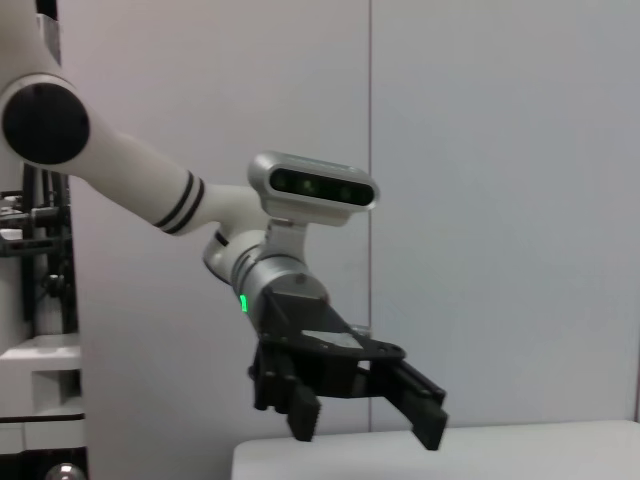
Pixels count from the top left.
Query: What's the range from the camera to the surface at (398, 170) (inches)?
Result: ~33.2 inches
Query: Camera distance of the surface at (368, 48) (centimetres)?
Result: ~80.7 centimetres
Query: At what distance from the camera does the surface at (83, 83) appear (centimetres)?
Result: ~77.3 centimetres
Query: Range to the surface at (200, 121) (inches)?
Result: ~31.3 inches
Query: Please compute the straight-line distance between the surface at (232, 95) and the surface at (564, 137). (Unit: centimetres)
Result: ~47.1 centimetres
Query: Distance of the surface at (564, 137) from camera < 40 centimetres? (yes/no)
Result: no
